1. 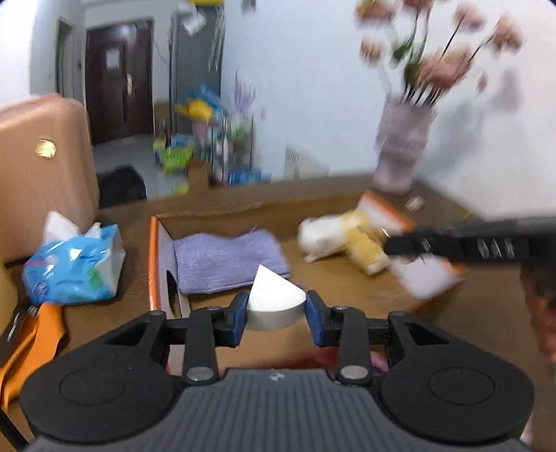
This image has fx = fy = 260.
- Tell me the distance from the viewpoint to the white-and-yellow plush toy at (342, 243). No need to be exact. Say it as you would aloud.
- thirty-six centimetres
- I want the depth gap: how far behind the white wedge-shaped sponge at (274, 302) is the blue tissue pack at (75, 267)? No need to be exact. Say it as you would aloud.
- ten centimetres
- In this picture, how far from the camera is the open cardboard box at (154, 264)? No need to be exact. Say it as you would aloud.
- twenty-four centimetres
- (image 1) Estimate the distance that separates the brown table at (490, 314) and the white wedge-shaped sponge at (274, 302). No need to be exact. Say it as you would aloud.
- thirty-six centimetres
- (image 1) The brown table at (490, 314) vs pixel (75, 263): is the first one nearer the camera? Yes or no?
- no
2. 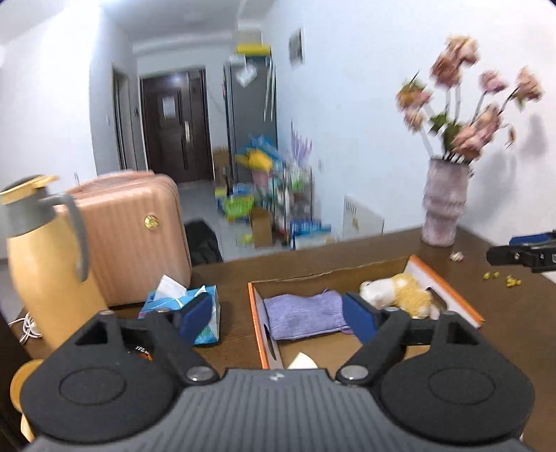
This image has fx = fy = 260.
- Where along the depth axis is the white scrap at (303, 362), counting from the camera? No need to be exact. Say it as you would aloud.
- thirty-three centimetres
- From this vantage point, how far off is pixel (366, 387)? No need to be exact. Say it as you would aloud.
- five centimetres
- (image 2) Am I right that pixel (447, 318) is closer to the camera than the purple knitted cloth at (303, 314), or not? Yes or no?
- yes
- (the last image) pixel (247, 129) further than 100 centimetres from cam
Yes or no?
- yes
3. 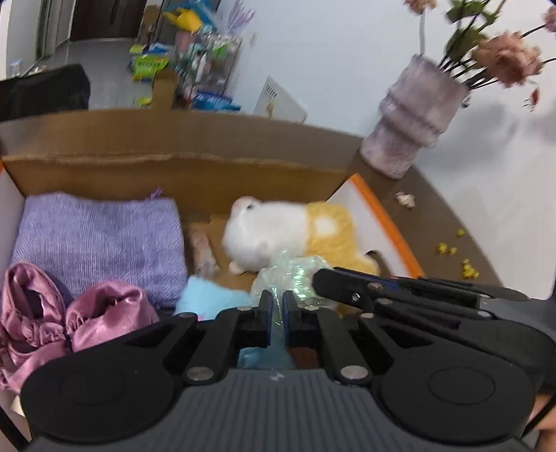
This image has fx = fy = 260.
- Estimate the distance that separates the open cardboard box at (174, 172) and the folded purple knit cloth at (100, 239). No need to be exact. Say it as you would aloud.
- eight centimetres
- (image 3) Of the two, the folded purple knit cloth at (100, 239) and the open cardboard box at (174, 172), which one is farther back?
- the open cardboard box
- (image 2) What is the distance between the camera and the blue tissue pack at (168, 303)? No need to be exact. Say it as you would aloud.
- thirty-nine centimetres
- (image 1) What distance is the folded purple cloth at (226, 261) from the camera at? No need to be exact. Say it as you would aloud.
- thirty-one centimetres
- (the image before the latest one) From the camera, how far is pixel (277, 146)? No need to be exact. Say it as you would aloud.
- two hundred ninety-nine centimetres
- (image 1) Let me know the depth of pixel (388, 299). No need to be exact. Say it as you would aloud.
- thirty-one centimetres
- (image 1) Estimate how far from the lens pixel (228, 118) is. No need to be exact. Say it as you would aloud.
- one hundred ninety-one centimetres
